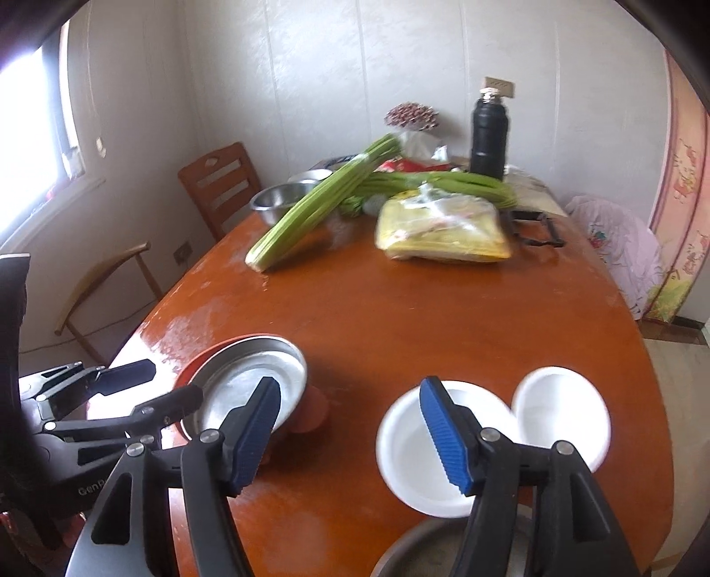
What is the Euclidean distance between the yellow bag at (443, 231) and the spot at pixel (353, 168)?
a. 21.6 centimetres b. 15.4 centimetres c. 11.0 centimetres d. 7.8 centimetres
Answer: a. 21.6 centimetres
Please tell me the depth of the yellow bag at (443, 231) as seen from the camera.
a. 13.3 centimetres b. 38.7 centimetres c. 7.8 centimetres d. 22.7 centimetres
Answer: b. 38.7 centimetres
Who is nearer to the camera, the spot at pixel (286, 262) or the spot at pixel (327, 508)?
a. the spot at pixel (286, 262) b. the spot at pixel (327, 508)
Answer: b. the spot at pixel (327, 508)
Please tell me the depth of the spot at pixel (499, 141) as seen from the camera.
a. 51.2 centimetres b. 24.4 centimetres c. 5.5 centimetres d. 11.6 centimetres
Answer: a. 51.2 centimetres
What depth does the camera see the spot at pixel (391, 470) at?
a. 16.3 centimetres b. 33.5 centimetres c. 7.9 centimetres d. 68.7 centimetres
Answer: a. 16.3 centimetres
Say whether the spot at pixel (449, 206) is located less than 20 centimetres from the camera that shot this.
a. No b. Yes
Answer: a. No
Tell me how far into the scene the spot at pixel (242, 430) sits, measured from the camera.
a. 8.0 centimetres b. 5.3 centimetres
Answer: a. 8.0 centimetres
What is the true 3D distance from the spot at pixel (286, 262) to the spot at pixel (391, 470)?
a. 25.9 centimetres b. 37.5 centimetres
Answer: b. 37.5 centimetres
